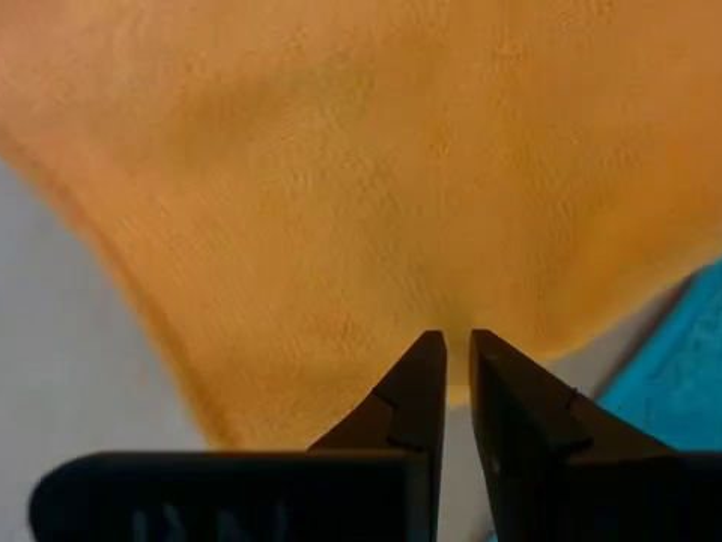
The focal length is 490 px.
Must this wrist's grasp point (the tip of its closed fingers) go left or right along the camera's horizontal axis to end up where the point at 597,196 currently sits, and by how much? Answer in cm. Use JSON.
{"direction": "right", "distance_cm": 3.3}

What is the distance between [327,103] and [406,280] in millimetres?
42

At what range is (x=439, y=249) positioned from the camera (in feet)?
0.351

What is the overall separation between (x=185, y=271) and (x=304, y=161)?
3.5 cm

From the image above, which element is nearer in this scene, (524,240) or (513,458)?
(513,458)

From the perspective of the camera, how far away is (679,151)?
0.107 metres

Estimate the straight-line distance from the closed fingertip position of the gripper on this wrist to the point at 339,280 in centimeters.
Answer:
3.1

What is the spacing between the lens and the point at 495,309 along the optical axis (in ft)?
0.357

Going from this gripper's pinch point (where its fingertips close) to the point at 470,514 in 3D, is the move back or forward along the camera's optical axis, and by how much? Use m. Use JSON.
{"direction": "forward", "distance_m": 0.020}

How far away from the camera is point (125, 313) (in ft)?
0.404

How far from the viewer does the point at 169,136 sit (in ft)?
0.347

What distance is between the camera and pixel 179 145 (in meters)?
0.106

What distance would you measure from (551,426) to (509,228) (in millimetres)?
54

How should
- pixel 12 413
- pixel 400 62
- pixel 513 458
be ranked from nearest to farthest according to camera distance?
pixel 513 458 → pixel 400 62 → pixel 12 413

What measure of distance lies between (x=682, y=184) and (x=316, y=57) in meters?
0.088

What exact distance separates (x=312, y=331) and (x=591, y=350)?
0.072 m

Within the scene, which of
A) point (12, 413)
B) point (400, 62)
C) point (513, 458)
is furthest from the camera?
point (12, 413)

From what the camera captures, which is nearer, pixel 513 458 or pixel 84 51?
pixel 513 458

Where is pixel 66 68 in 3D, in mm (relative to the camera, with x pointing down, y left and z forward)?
(-42, 61, 107)

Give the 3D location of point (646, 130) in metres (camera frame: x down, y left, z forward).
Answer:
(-0.032, -0.065, 0.105)

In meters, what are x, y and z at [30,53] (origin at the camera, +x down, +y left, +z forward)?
(-0.045, 0.068, 0.107)

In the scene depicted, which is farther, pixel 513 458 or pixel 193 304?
pixel 193 304

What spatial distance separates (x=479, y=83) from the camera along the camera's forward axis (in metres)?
0.104

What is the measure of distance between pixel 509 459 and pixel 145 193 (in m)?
0.090

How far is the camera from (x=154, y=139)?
10.6 centimetres

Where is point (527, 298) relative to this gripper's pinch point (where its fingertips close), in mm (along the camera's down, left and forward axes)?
(-14, -18, 0)

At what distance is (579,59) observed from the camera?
104mm
